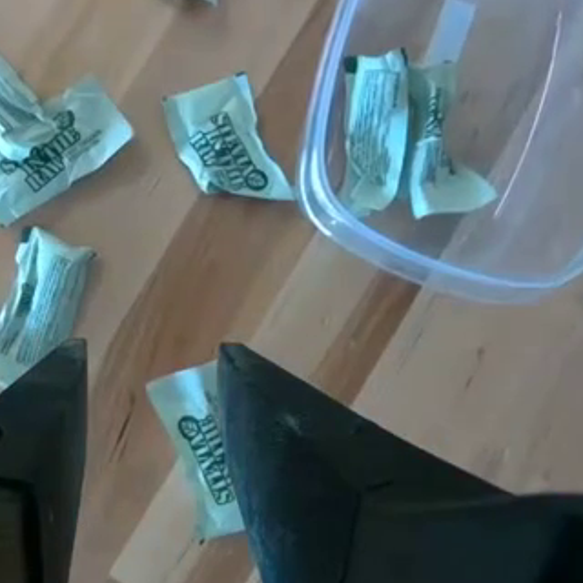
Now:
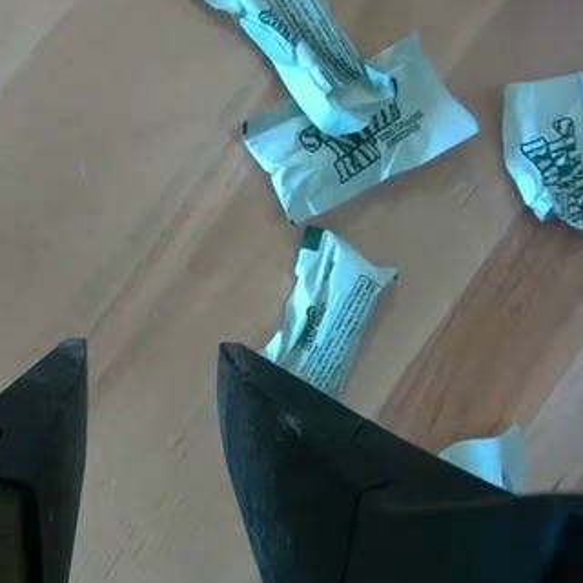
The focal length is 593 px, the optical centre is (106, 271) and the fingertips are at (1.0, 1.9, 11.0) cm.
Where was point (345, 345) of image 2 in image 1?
[51, 308]
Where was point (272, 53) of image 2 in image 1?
out of view
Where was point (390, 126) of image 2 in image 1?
[75, 145]
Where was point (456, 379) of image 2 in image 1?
[167, 325]
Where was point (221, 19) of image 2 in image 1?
out of view
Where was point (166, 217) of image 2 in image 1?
out of view
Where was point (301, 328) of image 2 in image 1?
[19, 299]
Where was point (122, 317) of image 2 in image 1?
out of view
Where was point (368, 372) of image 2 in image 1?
[89, 327]
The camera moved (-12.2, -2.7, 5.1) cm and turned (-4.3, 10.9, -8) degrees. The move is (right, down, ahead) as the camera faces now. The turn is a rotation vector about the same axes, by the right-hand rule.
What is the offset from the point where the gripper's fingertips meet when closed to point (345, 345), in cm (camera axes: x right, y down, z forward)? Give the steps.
In image 1: (51, 308)
Lens distortion: small
Corrected for the turn = (51, 308) rotated by (4.3, -10.9, 8) degrees = (-67, 248)
Parallax in x = -67 − 345 = -412 px
Pixels from centre = -67 − 106 = -173 px
Depth = (focal length × move right − pixels from centre × move ahead) ÷ parallax = (593 × (-12.2) − (-173) × 5.1) ÷ (-412) = (-7234.6 − (-882.3)) ÷ (-412) = -6352.3 ÷ (-412) = 15.4 cm
Right of the camera = (x − centre x) × depth ÷ focal length = (345 − 106) × 15.4 ÷ 593 = 6.2 cm
Down from the camera = (y − centre y) × depth ÷ focal length = (345 − 271) × 15.4 ÷ 593 = 1.9 cm
Offset = (right, down, depth) − fingertips = (6.2, 1.9, 15.4) − (1.0, 1.9, 11.0) = (5.2, 0.0, 4.4) cm
Between the fingers? no
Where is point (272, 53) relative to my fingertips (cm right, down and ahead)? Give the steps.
In image 1: out of view, so can't triangulate
Depth by eye ≈ 15.1 cm
Right of the camera = (x − centre x) × depth ÷ focal length = (272 − 106) × 15.1 ÷ 593 = 4.2 cm
Down from the camera = (y − centre y) × depth ÷ focal length = (53 − 271) × 15.1 ÷ 593 = -5.6 cm
Offset = (right, down, depth) − fingertips = (4.2, -5.6, 15.1) − (1.0, 1.9, 11.0) = (3.2, -7.5, 4.1) cm
Between the fingers? no
